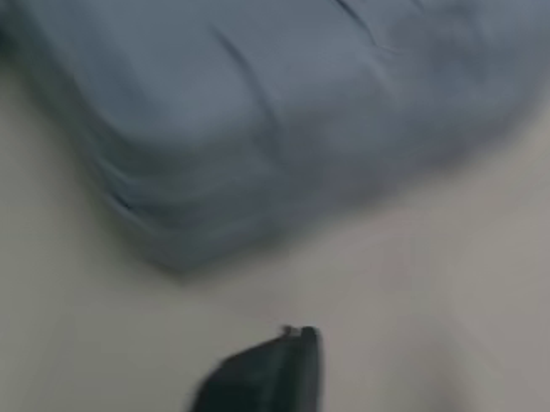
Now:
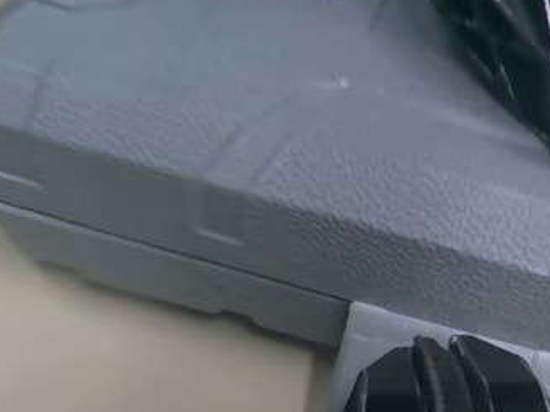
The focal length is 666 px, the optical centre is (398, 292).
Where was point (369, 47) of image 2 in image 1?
out of view
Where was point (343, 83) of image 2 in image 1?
out of view
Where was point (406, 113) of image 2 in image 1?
out of view
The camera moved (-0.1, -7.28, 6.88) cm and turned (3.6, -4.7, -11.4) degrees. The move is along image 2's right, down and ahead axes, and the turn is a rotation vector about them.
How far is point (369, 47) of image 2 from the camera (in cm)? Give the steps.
Same point in image 1: out of view, so can't triangulate
Depth by eye ≈ 11.2 cm
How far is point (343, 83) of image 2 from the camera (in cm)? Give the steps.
Same point in image 1: out of view, so can't triangulate
Depth by eye ≈ 10.5 cm
